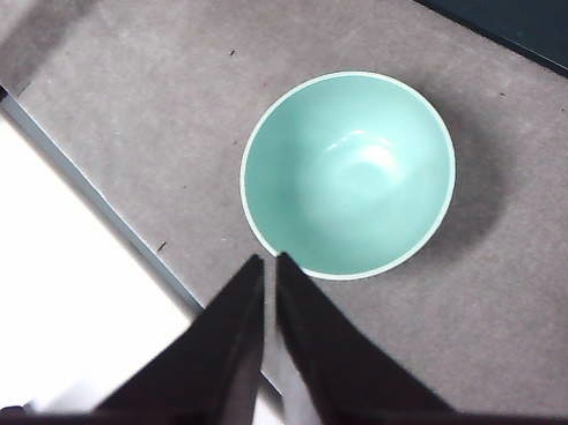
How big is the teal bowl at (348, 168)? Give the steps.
Physical size ≈ 11.3 cm
Edge pixels: (241, 175), (454, 175)
Size in the image = 454 - 241 = 213 px
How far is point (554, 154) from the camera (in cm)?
30.2
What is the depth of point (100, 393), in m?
0.352
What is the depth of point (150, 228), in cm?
38.3
